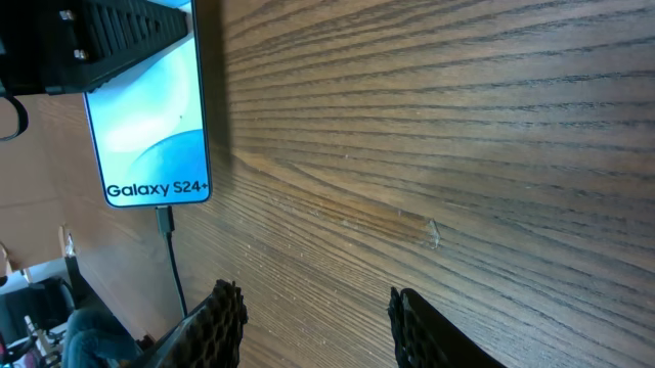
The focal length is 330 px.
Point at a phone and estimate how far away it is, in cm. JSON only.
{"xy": [146, 106], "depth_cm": 22.8}
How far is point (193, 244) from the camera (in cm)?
35.2
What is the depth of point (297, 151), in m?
0.22
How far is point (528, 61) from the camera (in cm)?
12.6
